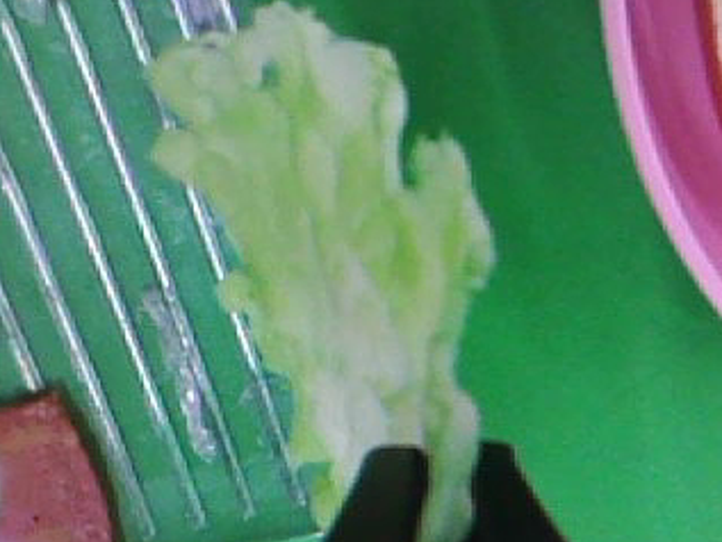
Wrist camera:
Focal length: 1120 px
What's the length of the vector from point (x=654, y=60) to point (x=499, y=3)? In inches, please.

1.4in

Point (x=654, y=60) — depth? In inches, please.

6.8in

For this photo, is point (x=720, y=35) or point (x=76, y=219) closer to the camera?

point (x=720, y=35)

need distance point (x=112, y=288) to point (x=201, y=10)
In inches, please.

2.3in

